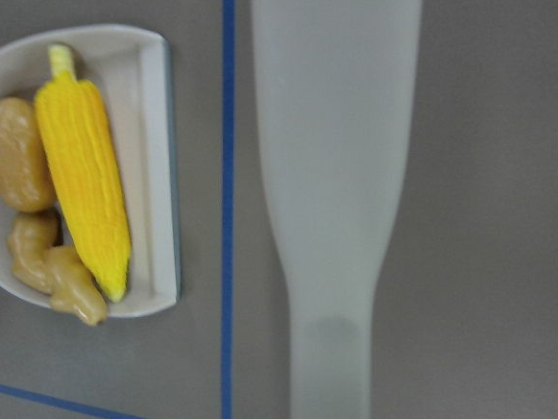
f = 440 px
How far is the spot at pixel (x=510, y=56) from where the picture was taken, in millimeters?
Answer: 280 mm
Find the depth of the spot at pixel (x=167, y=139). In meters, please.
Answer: 0.364 m
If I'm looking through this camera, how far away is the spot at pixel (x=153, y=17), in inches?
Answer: 14.0 in
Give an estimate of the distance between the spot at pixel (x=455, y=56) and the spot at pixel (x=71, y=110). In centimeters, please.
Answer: 28.5 cm
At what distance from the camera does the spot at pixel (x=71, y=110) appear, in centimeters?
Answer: 34.9 cm
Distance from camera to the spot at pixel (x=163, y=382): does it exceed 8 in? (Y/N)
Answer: Y
